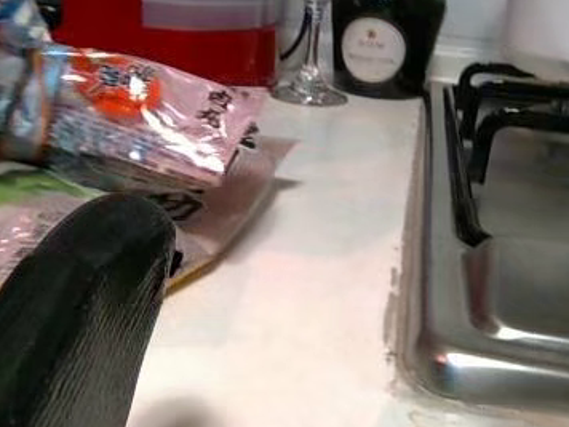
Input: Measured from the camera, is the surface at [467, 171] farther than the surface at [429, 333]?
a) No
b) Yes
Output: b
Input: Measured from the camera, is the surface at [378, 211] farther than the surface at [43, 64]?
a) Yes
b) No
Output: a
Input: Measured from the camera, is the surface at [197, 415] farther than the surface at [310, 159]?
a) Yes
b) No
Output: b
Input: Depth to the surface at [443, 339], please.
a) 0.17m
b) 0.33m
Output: a
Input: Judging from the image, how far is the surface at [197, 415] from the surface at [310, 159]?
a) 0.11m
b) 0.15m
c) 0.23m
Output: c
